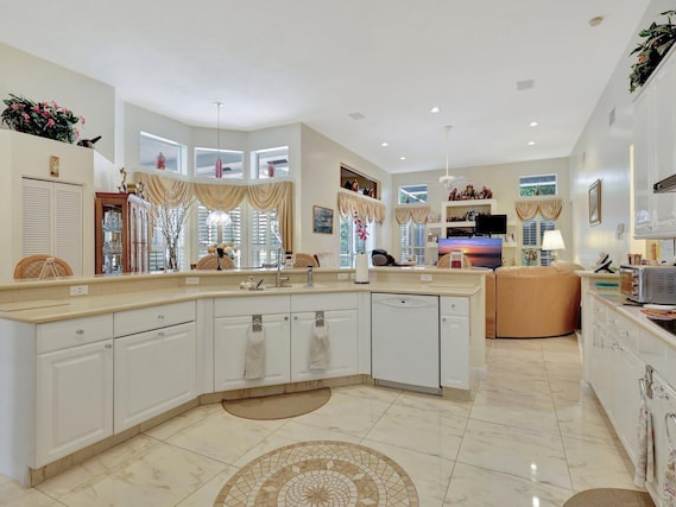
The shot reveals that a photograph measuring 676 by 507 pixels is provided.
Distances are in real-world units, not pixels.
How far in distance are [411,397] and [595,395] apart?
1.55 metres

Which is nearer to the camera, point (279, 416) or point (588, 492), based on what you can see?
point (588, 492)

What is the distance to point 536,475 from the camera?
1974 millimetres

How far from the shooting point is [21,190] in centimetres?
390

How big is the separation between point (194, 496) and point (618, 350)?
2548mm

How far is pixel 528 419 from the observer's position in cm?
263

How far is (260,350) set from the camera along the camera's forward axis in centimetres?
302

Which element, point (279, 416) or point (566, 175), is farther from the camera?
point (566, 175)

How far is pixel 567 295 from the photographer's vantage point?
506cm

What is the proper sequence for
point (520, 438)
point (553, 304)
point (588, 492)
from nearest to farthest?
point (588, 492), point (520, 438), point (553, 304)

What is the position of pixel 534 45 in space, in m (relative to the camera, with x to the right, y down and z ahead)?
(2.14, -2.26, 3.81)

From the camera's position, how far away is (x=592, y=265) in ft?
18.2

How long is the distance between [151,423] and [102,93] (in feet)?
14.9

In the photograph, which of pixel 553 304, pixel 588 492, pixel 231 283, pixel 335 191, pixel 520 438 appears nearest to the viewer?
pixel 588 492

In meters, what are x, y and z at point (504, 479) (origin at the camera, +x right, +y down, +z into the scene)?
(0.93, 1.25, 1.95)

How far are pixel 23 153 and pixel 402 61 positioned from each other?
14.0 ft

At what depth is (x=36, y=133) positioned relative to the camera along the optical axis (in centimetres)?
407

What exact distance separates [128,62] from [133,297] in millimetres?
3284

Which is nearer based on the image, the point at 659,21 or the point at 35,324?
the point at 35,324

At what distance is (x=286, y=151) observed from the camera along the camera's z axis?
6746mm

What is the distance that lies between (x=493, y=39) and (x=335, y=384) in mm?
3893

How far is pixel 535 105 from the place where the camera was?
5.39 meters

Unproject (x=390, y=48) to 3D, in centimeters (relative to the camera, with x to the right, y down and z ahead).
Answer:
(59, -228, 395)
